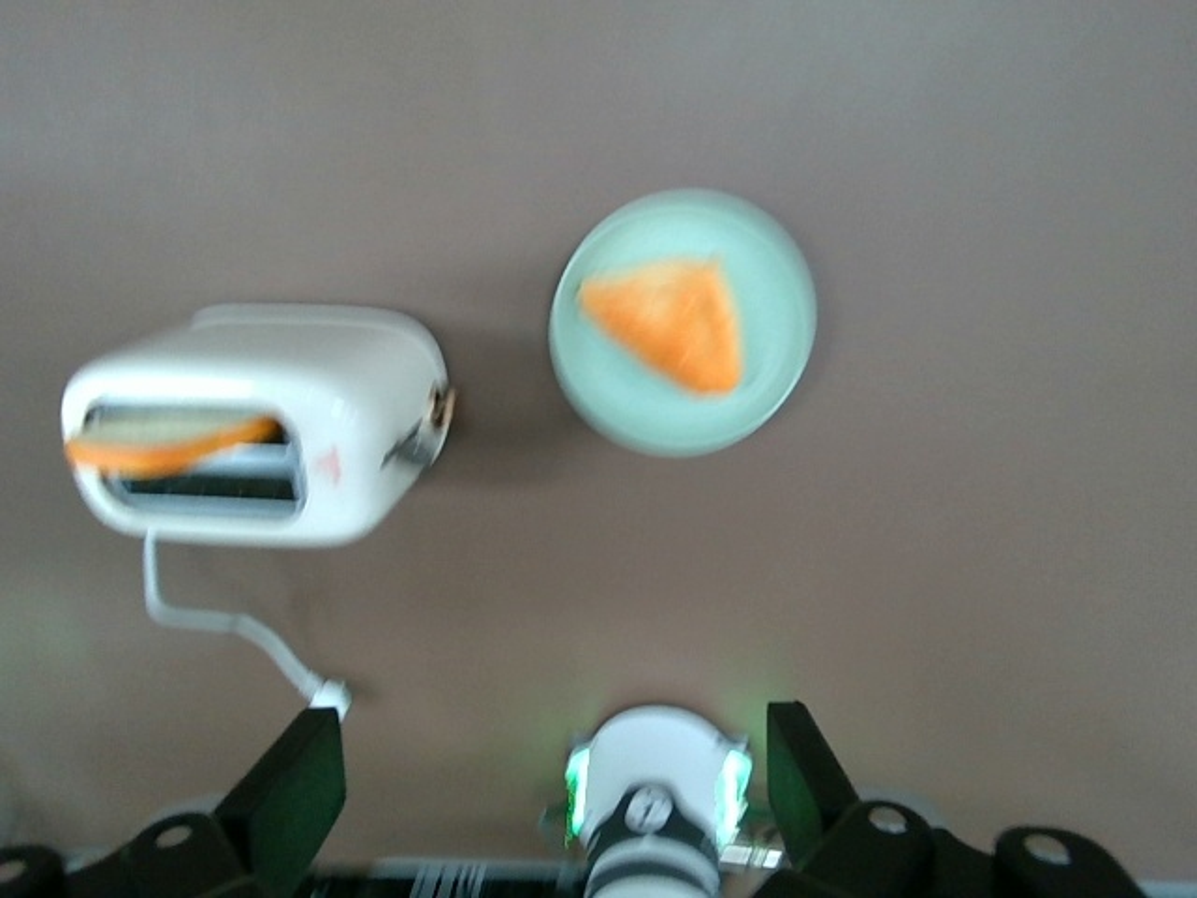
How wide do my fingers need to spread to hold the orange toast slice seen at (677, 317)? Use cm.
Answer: 9.6 cm
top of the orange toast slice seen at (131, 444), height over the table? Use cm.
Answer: 21.9 cm
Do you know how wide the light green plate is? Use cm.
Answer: 19.9 cm
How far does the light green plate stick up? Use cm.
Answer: 2.2 cm
